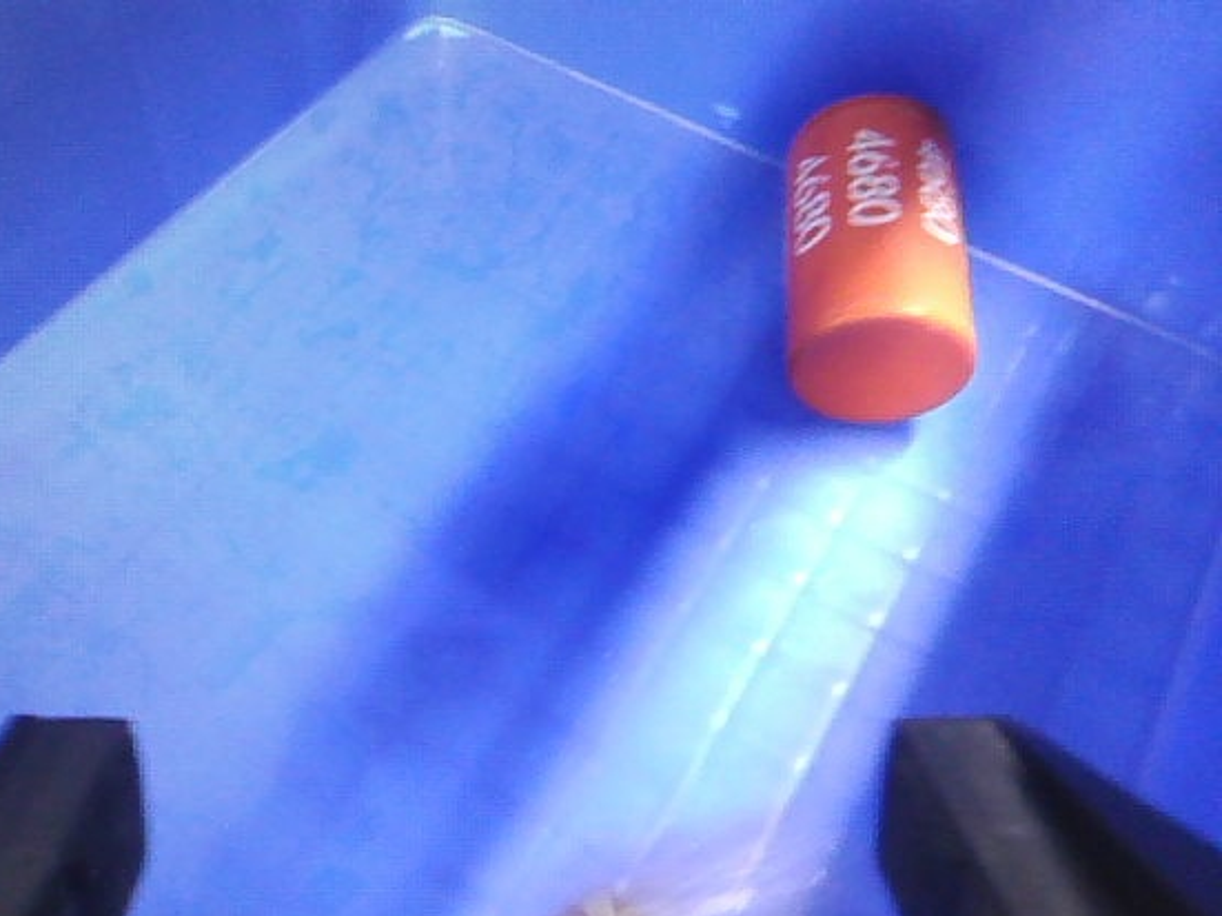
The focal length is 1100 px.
object length the capacitor: 9 cm
the capacitor span across: 5 cm
